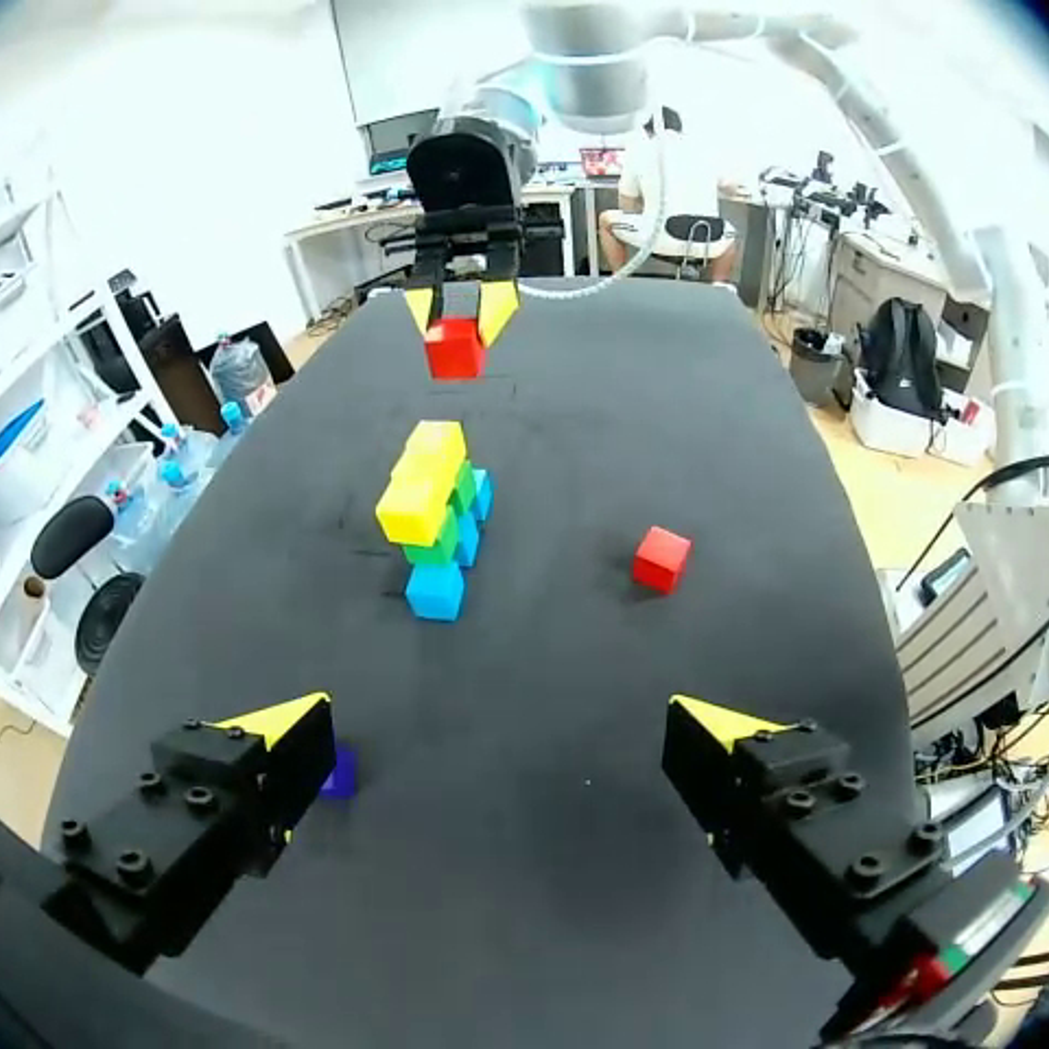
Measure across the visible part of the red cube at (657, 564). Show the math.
Real span ≈ 4.1 cm
Opposite edges: (648, 587), (671, 533)
Apparent span = sqrt((671 - 648)^2 + (587 - 533)^2) = 59 px
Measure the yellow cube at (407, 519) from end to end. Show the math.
Real span ≈ 4.5 cm
Opposite edges: (396, 543), (428, 479)
Apparent span = sqrt((428 - 396)^2 + (543 - 479)^2) = 72 px
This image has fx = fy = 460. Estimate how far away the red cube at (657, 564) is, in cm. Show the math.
Depth = focal length * real span / apparent span = 460 * 4.1 / 59 = 32.0 cm
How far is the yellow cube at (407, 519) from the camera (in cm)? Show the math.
Depth = focal length * real span / apparent span = 460 * 4.5 / 72 = 28.8 cm
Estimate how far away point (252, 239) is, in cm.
202.4
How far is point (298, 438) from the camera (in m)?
0.499
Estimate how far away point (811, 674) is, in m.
0.250
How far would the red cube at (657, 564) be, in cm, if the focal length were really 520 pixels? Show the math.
Depth = focal length * real span / apparent span = 520 * 4.1 / 59 = 36.1 cm
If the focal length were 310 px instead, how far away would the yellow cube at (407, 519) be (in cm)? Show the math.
Depth = focal length * real span / apparent span = 310 * 4.5 / 72 = 19.4 cm
